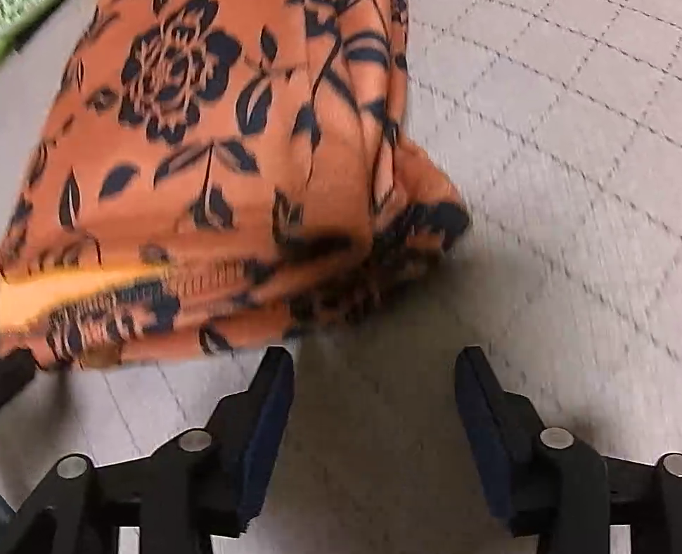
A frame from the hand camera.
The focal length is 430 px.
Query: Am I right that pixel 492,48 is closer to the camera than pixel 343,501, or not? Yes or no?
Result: No
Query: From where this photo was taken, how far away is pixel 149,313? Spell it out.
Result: Fourteen centimetres
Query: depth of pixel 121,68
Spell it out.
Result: Eighteen centimetres
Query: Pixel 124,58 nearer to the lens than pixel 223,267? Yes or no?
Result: No
